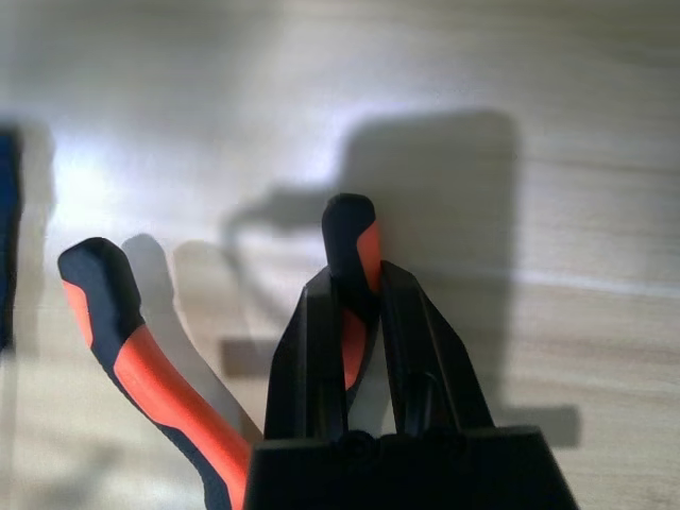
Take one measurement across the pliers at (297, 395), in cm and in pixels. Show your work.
Actual size ≈ 8.1 cm
Edges: (197, 470), (428, 300)
Size in pixels = √((428 - 197)² + (470 - 300)²) = 287 px
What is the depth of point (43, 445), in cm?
17.9
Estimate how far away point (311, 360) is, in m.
0.09
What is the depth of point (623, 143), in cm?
13.7
